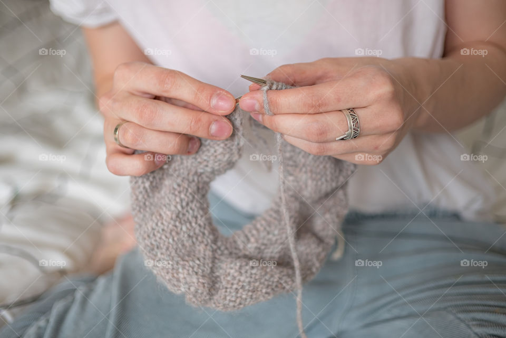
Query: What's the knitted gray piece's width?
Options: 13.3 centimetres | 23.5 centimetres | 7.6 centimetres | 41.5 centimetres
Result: 13.3 centimetres
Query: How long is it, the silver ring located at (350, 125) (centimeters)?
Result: 1.8 centimetres
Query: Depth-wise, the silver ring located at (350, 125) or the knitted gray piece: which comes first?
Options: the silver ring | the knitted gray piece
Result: the silver ring
